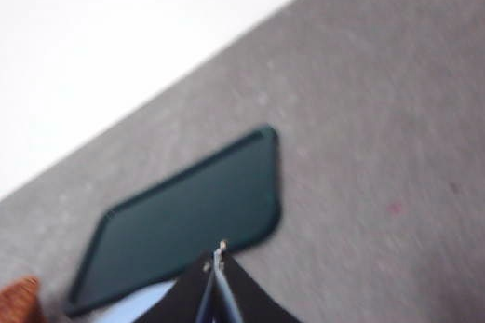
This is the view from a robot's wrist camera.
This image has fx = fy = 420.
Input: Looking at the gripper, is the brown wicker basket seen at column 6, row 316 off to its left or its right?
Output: Left.
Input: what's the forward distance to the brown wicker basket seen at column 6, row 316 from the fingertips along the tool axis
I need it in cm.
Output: 25.6 centimetres.
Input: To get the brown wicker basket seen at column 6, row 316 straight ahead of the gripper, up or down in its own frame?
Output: Down.
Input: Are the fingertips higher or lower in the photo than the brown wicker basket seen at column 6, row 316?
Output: Higher.
